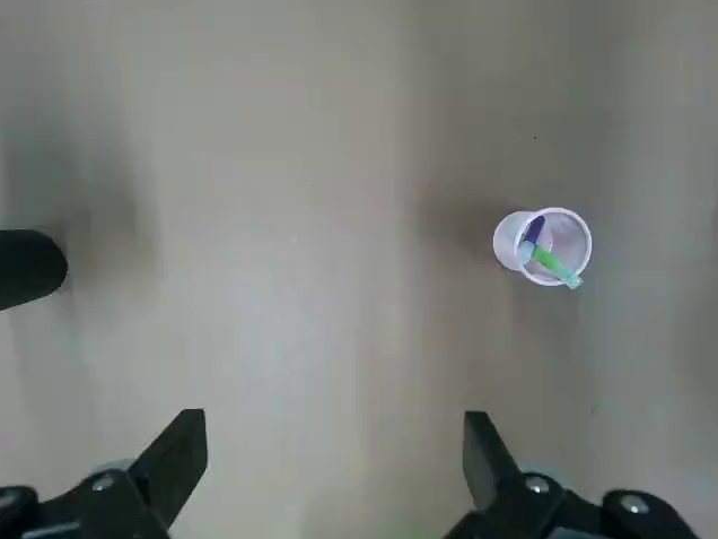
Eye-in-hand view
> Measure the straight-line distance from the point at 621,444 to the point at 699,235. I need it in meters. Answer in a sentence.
A straight line from the point at 621,444 to the point at 699,235 would be 0.320 m long.
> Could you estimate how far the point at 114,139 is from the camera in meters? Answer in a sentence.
From the lens, the point at 114,139 is about 0.580 m away.
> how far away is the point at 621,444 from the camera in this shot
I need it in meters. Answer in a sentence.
The point at 621,444 has a depth from the camera of 0.639 m.
